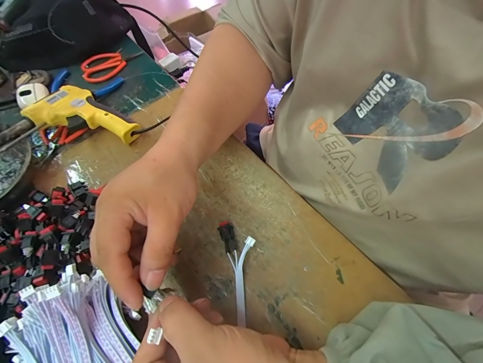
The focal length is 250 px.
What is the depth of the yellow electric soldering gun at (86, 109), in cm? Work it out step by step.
Edge pixels: (20, 112), (138, 135)
Real size ≈ 17.7 cm
Size in pixels = √((138 − 20)² + (135 − 112)²) = 120 px
Depth = focal length × real size / size in pixels = 250 × 17.7 / 120 = 36.9 cm
